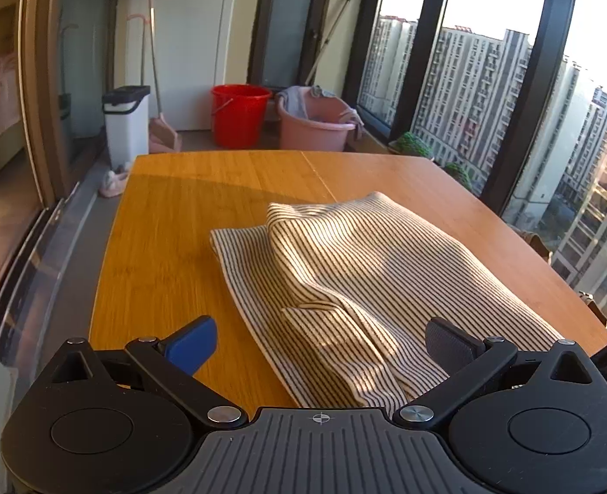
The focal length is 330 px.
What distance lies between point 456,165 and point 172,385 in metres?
1.274

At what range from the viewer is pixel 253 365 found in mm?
210

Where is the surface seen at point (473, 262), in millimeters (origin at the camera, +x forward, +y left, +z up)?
(238, -137, -13)

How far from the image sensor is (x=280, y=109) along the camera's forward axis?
5.083 feet

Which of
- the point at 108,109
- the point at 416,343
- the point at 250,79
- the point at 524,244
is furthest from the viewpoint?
the point at 250,79

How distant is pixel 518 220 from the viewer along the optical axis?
92.3 centimetres

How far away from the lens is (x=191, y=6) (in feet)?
4.555

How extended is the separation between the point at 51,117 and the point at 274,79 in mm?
1382

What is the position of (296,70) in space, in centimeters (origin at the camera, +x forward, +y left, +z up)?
(187.0, 5.6, 112.0)

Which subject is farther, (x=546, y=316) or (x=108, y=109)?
(x=108, y=109)

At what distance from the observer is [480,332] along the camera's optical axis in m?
0.195

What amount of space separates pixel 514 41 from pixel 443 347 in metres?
1.202

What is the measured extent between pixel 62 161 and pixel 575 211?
179.6 cm

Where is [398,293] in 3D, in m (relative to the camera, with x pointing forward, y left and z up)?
(0.222, -0.067, -0.033)

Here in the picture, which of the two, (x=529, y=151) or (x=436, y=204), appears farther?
(x=529, y=151)

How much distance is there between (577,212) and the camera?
723 millimetres

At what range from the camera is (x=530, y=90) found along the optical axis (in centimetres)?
71.9

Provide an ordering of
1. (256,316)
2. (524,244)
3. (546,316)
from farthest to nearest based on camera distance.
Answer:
(524,244) → (546,316) → (256,316)

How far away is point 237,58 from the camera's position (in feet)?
5.603

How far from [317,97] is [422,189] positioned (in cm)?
147.8

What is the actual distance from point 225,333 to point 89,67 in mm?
1843

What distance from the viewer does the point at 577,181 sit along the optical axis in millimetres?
707
